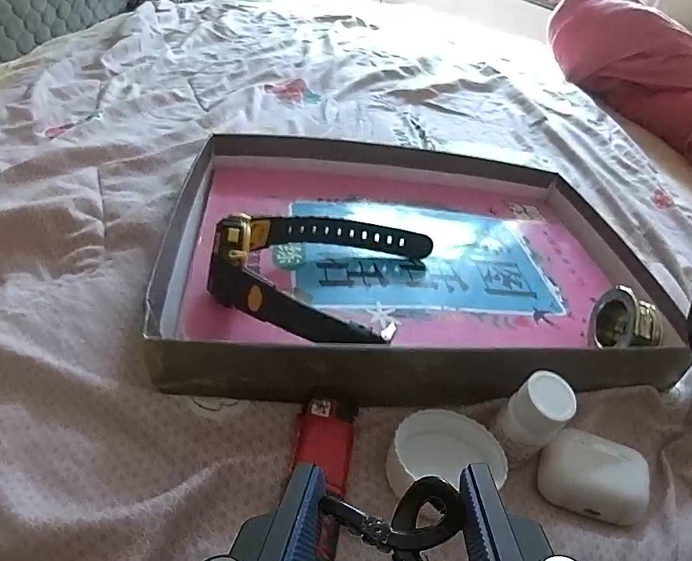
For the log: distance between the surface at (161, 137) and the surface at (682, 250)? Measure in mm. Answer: 538 mm
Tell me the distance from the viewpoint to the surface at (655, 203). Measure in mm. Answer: 517 mm
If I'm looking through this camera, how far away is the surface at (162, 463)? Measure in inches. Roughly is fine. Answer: 7 in
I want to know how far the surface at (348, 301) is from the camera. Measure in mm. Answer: 261 mm
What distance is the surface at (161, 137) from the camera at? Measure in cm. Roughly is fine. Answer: 40 cm
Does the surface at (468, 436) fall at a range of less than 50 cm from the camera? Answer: yes
